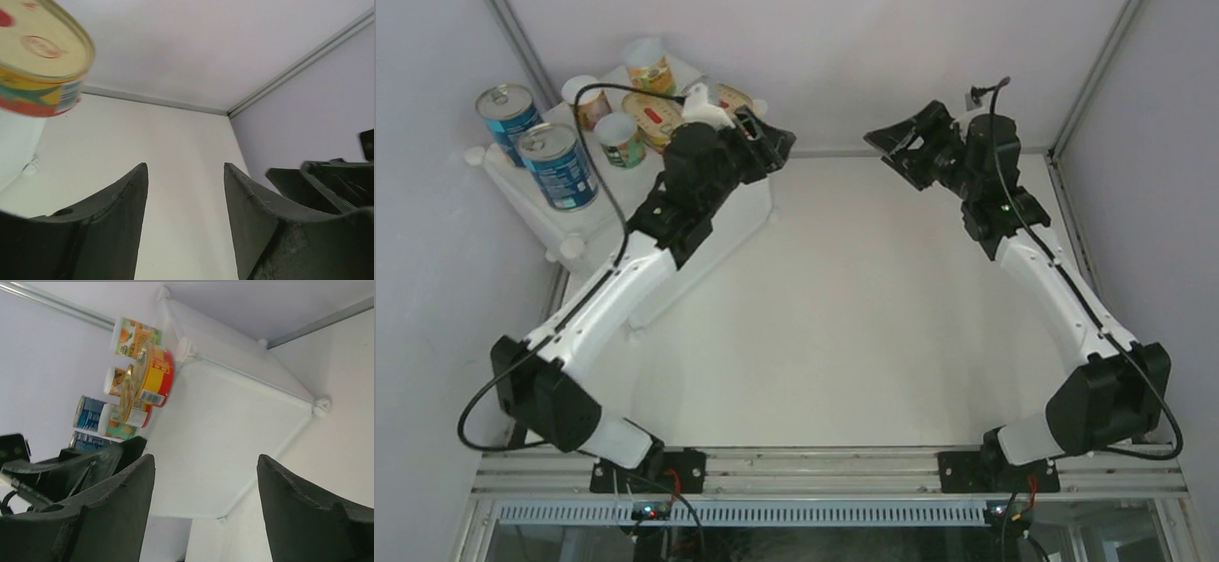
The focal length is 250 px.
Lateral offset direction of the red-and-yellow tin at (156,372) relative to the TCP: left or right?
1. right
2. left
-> 2. left
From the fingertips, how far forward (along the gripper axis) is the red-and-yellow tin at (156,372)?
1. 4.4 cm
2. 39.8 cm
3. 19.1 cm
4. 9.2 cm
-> 3. 19.1 cm
